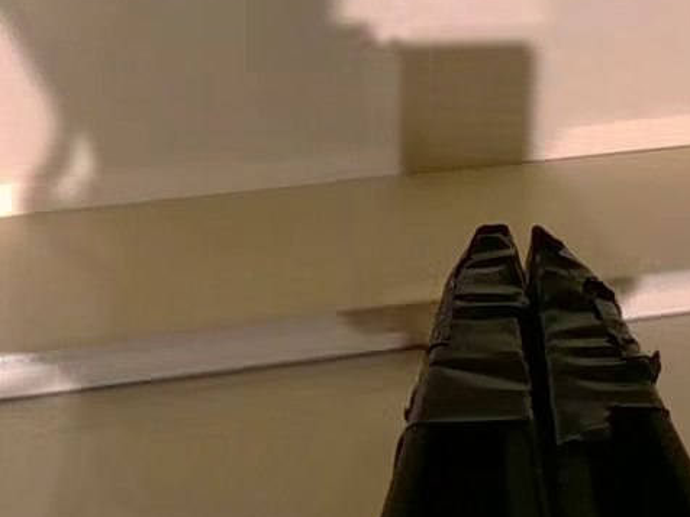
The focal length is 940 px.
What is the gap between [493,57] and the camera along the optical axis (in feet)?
0.843

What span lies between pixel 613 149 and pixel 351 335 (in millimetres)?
112

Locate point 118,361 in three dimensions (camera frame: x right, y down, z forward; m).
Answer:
(-0.049, 0.023, 0.210)

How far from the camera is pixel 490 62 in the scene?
25.8cm

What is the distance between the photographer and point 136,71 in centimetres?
24.9

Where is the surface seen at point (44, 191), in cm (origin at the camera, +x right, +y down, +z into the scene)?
(-8.0, -1.7, 26.2)

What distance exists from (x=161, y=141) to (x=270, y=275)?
0.055m

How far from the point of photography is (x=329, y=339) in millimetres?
215

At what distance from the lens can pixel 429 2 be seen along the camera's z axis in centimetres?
24.7

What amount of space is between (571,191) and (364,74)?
0.214 ft

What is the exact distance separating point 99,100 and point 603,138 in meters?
0.142

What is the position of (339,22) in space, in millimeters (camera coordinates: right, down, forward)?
(-1, -61, 247)

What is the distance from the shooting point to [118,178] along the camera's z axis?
0.860ft

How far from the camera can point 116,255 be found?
0.790 ft

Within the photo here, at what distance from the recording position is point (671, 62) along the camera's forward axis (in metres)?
0.264

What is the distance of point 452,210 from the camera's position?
25.2cm
